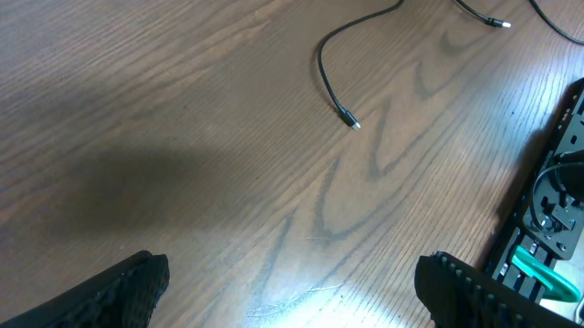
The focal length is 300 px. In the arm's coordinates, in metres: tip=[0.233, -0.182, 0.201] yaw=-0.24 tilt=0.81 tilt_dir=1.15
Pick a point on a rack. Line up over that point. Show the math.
Rack: pixel (557, 219)
Going straight down, the gripper lands at: (251, 268)
Offset right in the image ≈ 0.345 m
Offset up in the image ≈ 0.056 m
Image right, in the arm's axes = (cos(yaw), sin(yaw)) = (cos(-0.24), sin(-0.24)) = (0.971, -0.238)
Image up, in the arm's axes = (-sin(yaw), cos(yaw)) = (0.238, 0.971)
Move = offset right × image right + offset up × image up = 0.345 × (0.971, -0.238) + 0.056 × (0.238, 0.971) = (0.348, -0.028) m
New position = tip + move = (0.233, -0.182) + (0.348, -0.028) = (0.581, -0.210) m
Distance to move = √(0.348² + (-0.028)²) = 0.349 m
Lined up before the move (within 0.02 m)? 0.349 ≥ 0.02, so no
